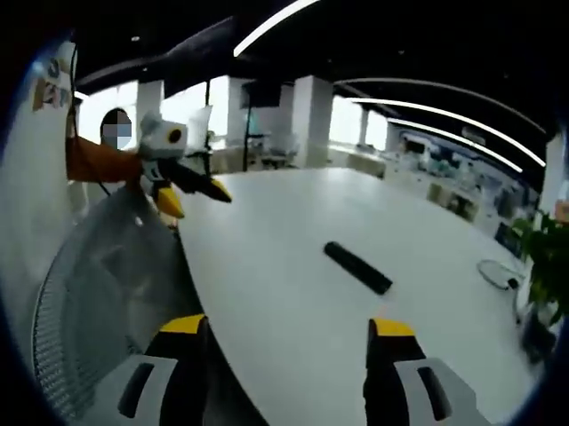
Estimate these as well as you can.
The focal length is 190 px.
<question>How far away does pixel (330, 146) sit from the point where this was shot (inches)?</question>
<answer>138.3 in</answer>
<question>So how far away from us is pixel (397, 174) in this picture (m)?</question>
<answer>2.408 m</answer>
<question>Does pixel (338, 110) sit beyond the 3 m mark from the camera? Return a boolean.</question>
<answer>true</answer>
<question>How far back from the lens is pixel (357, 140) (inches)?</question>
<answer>172.6 in</answer>
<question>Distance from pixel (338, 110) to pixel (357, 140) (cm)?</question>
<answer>103.6 cm</answer>
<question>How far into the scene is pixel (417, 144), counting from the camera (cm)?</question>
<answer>346.8 cm</answer>
